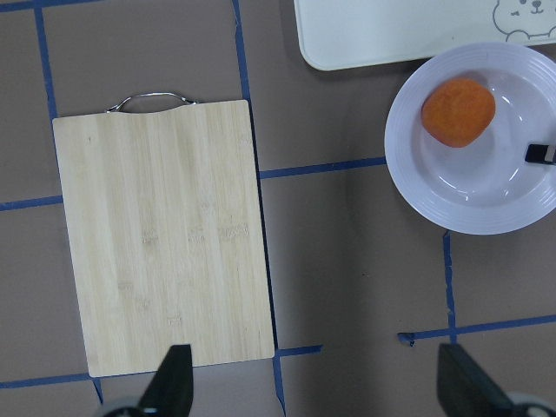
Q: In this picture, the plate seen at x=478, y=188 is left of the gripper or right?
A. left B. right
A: B
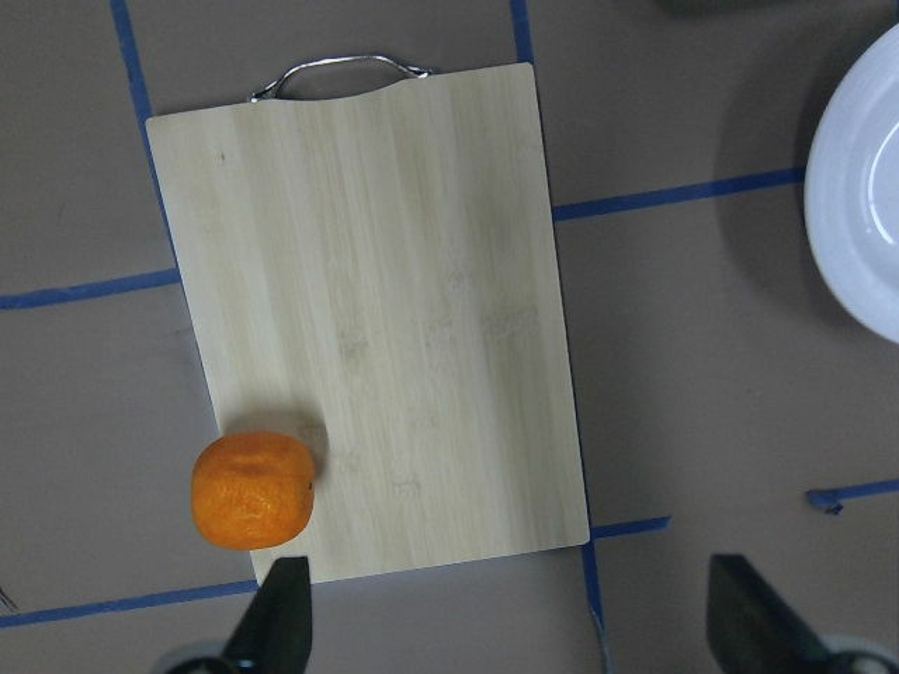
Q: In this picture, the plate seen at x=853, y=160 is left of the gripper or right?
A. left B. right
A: B
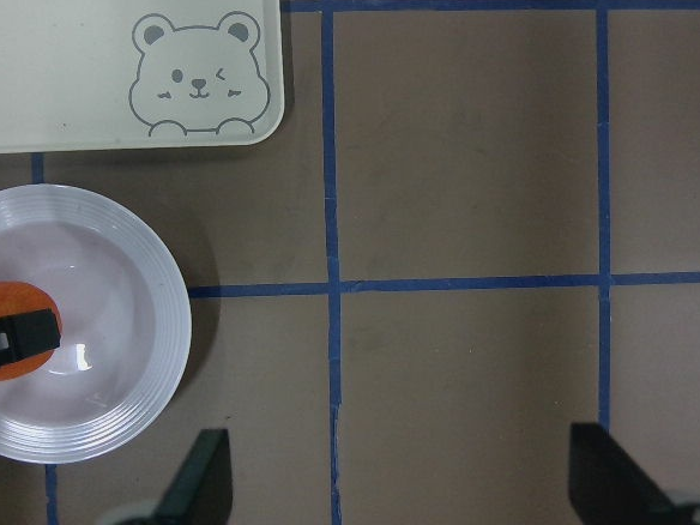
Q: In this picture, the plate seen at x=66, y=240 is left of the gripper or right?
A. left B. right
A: A
